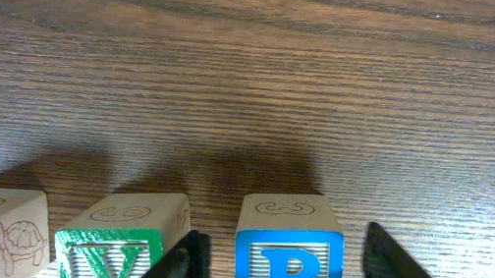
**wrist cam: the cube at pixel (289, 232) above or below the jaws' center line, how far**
Up 1.0 cm.

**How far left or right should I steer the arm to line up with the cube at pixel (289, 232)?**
Right 0.5 cm.

